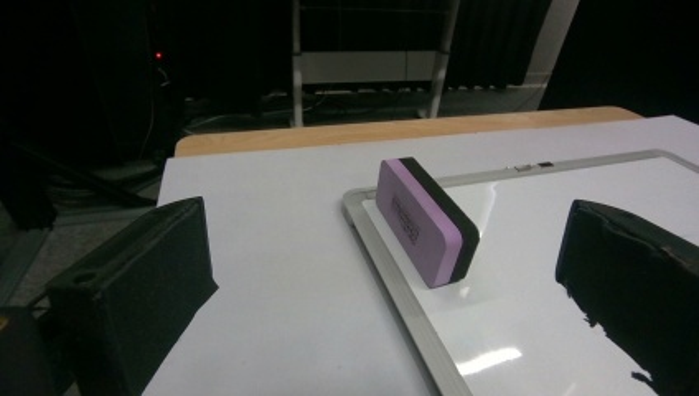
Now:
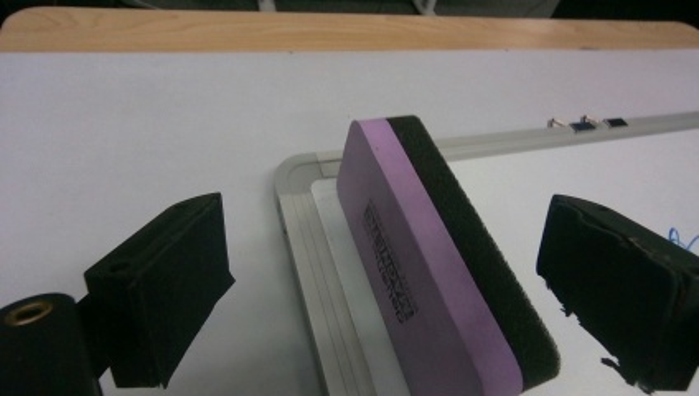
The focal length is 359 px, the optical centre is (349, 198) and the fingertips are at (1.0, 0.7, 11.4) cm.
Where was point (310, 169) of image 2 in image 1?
[360, 195]
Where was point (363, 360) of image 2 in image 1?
[398, 269]
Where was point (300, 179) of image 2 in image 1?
[356, 199]
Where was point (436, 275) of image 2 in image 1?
[425, 207]
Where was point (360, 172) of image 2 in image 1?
[387, 182]
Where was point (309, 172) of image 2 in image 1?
[360, 196]
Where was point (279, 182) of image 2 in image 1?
[345, 200]
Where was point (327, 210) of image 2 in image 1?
[371, 212]
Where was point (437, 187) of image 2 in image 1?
[425, 182]
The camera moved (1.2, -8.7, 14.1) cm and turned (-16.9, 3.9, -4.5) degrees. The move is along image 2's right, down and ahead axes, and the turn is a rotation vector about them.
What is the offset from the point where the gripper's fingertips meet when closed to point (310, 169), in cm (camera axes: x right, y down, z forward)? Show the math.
Match in image 1: (360, 195)
Lens distortion: small
Corrected for the turn = (360, 195) rotated by (16.9, -3.9, 4.5) degrees = (340, 86)
Shift in y = 86 − 169 = -83 px
Pixels from centre = 86 − 198 = -112 px
Depth = (focal length × move down − pixels from centre × move ahead) ÷ shift = (359 × (-8.7) − (-112) × 14.1) ÷ (-83) = (-3123.3 − (-1579.2)) ÷ (-83) = -1544.1 ÷ (-83) = 18.6 cm
Right of the camera = (x − centre x) × depth ÷ focal length = (310 − 349) × 18.6 ÷ 359 = -2.0 cm
Down from the camera = (y − centre y) × depth ÷ focal length = (169 − 198) × 18.6 ÷ 359 = -1.5 cm
From the fingertips = (right, down, depth) − fingertips = (-2.0, -1.5, 18.6) − (1.0, 0.7, 11.4) = (-3.0, -2.2, 7.2) cm
Between the fingers? no
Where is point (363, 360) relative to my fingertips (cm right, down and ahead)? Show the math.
Match in image 1: (398, 269)
Lens distortion: small
Corrected for the turn = (398, 269) rotated by (16.9, -3.9, 4.5) degrees = (371, 165)
Shift in y = 165 − 360 = -195 px
Pixels from centre = 165 − 198 = -33 px
Depth = (focal length × move down − pixels from centre × move ahead) ÷ shift = (359 × (-8.7) − (-33) × 14.1) ÷ (-195) = (-3123.3 − (-465.3)) ÷ (-195) = -2658 ÷ (-195) = 13.6 cm
Right of the camera = (x − centre x) × depth ÷ focal length = (363 − 349) × 13.6 ÷ 359 = 0.5 cm
Down from the camera = (y − centre y) × depth ÷ focal length = (360 − 198) × 13.6 ÷ 359 = 6.1 cm
From the fingertips = (right, down, depth) − fingertips = (0.5, 6.1, 13.6) − (1.0, 0.7, 11.4) = (-0.5, 5.4, 2.2) cm
Between the fingers? no
